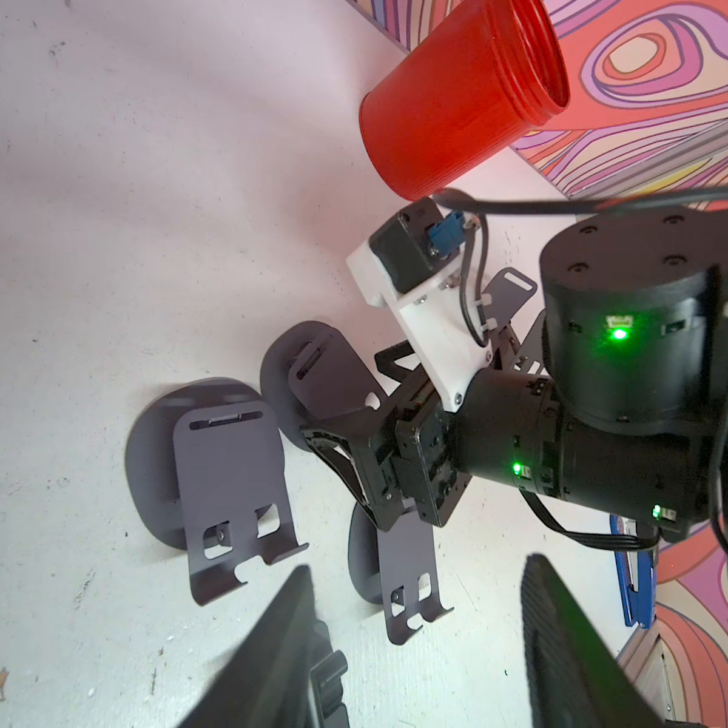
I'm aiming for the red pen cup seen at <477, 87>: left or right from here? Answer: right
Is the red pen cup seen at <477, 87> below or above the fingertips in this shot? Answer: above
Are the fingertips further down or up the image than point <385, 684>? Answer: up
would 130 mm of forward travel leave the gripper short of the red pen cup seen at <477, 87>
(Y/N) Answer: Y
